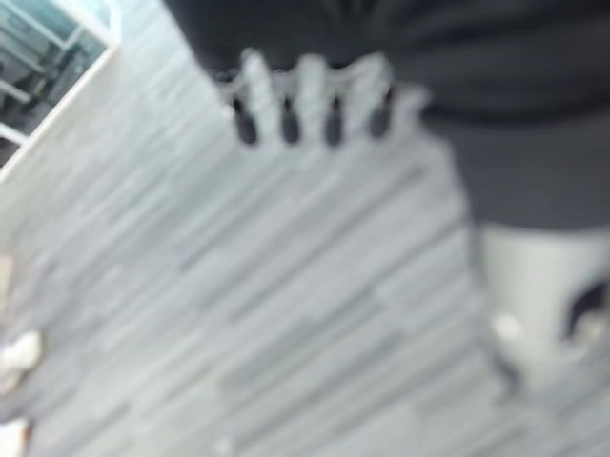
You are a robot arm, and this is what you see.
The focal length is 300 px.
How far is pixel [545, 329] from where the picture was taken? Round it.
12 centimetres
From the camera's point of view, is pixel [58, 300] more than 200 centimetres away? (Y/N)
N
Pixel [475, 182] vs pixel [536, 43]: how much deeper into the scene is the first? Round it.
3 centimetres
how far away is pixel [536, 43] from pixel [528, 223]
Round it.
5 centimetres
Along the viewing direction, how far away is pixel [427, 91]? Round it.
8 centimetres
